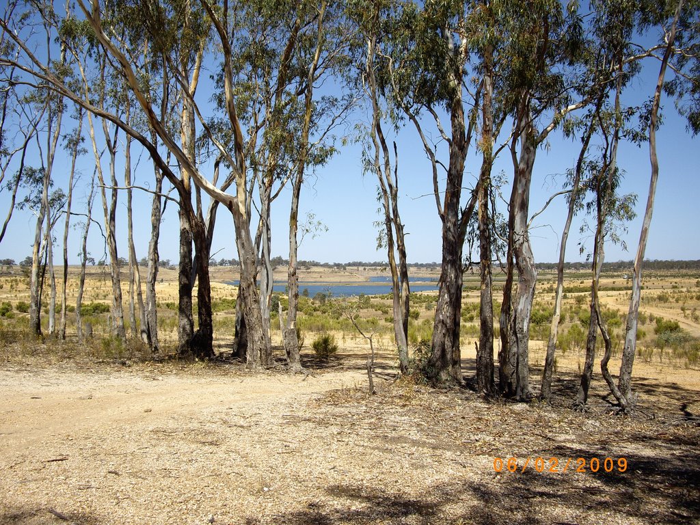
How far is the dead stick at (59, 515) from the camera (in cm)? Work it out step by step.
Edges: (47, 509), (68, 520)
Physical size ≈ 18.9 cm
Size in the image = √((68 − 47)² + (520 − 509)²) = 24 px
Focal length ≈ 520 px
Depth = focal length × physical size ÷ size in the image = 520 × 18.9 ÷ 24 = 409.5 cm
